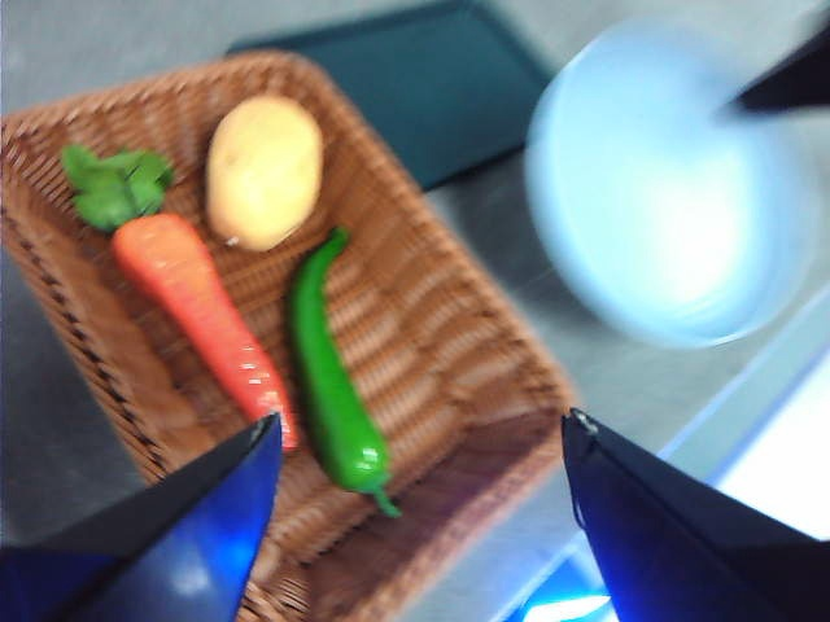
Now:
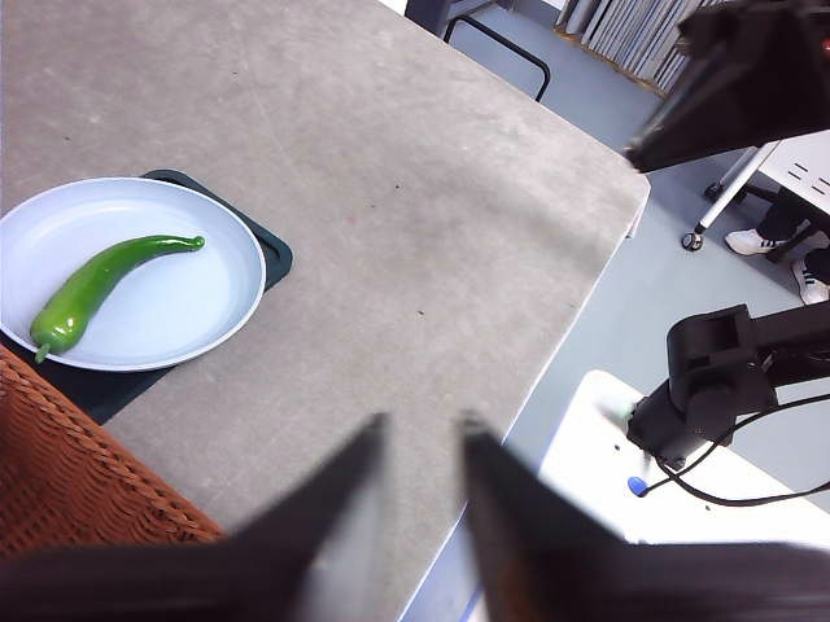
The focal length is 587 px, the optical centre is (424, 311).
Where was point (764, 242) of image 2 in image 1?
out of view
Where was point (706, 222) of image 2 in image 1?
out of view
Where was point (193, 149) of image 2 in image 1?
out of view
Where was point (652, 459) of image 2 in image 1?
out of view
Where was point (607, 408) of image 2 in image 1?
out of view
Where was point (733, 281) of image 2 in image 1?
out of view
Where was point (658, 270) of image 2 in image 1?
out of view
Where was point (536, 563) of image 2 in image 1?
on the gripper
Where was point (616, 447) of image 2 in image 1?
out of view
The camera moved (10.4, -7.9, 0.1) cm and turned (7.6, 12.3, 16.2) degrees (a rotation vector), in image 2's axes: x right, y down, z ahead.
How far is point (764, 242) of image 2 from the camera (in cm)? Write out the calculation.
Match in image 1: out of view, so can't triangulate
Estimated depth ≈ 238.0 cm
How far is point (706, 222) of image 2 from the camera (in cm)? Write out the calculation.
Match in image 1: out of view, so can't triangulate
Estimated depth ≈ 235.7 cm
